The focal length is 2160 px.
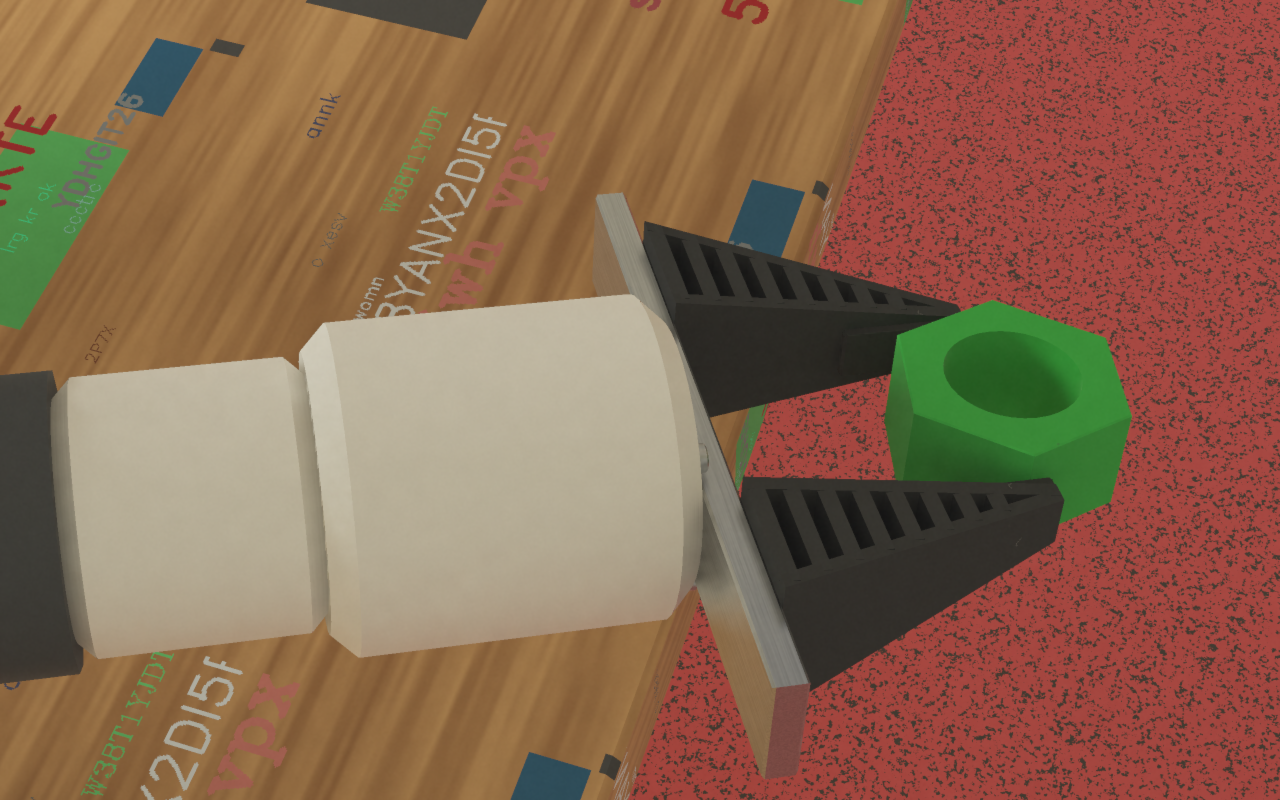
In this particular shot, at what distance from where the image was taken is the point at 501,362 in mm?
350

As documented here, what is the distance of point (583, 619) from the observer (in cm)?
36.2

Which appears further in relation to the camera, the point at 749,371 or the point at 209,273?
the point at 209,273

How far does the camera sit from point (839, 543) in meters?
0.344

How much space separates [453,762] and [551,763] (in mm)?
22

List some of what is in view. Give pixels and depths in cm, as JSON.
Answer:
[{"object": "nut", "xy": [1014, 383], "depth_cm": 40.0}]

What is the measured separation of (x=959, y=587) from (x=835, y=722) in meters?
0.833

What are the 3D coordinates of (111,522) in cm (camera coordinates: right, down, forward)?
(-8.2, 1.9, 33.6)

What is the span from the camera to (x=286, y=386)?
35.0 cm

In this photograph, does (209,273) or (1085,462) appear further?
(209,273)

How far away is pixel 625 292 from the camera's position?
401mm

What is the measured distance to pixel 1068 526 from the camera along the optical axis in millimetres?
1249

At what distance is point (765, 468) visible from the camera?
4.185 ft

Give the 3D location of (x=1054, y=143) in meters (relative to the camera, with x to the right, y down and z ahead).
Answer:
(0.272, -0.168, 1.416)

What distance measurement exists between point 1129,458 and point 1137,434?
0.018m

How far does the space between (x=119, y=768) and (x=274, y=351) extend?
0.379 ft

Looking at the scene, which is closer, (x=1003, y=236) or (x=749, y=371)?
(x=749, y=371)

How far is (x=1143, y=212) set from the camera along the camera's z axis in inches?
54.41
